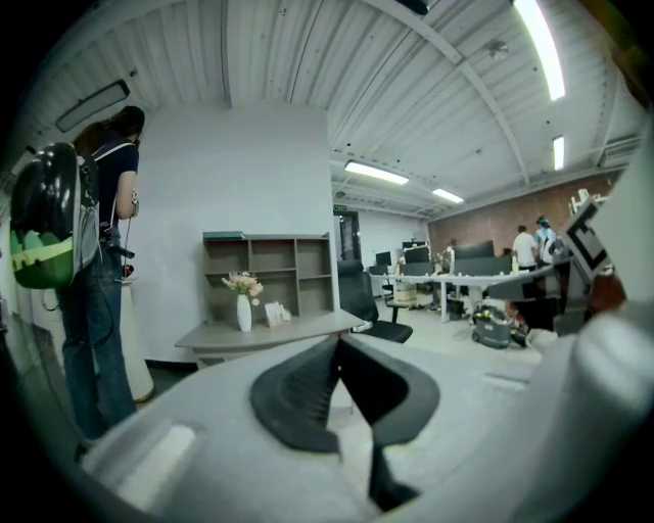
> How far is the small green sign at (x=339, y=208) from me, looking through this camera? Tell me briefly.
I'd estimate 3.58 metres.
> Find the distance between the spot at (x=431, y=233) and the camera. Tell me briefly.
4.75 metres from the camera.
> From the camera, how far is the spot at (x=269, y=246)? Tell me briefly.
Depth: 1.09 metres.
